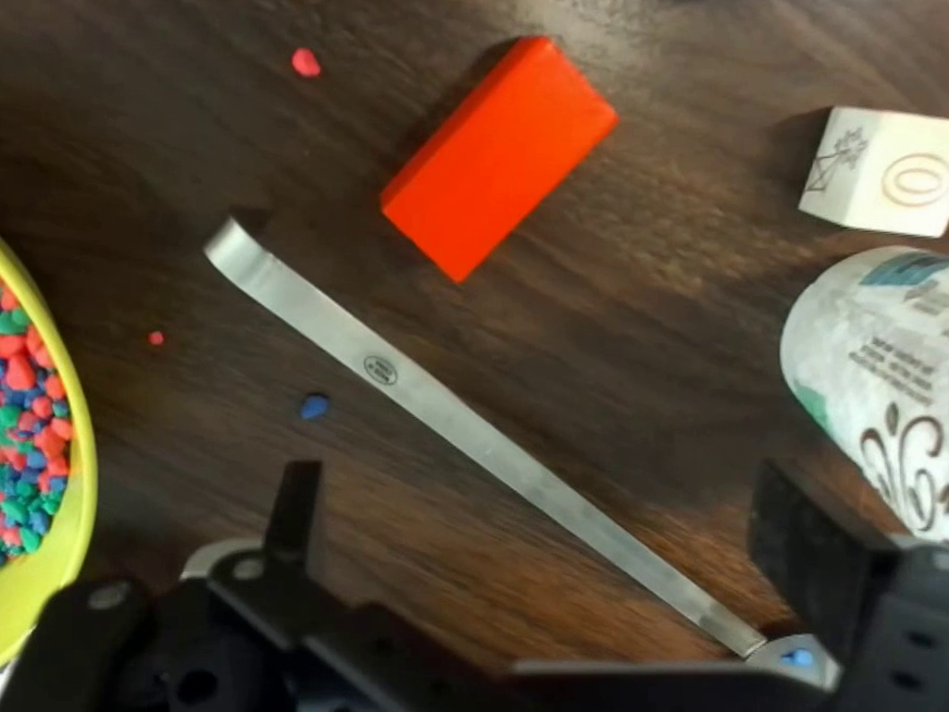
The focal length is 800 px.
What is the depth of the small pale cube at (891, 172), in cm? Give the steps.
Real span ≈ 3.1 cm
Endpoints: (884, 232), (900, 112)
Apparent span = √((900 - 884)² + (232 - 112)²) = 121 px
Depth = focal length · real span / apparent span = 800 · 3.1 / 121 = 20.5 cm
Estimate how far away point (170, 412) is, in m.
0.263
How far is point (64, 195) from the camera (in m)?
0.235
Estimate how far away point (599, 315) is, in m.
0.254
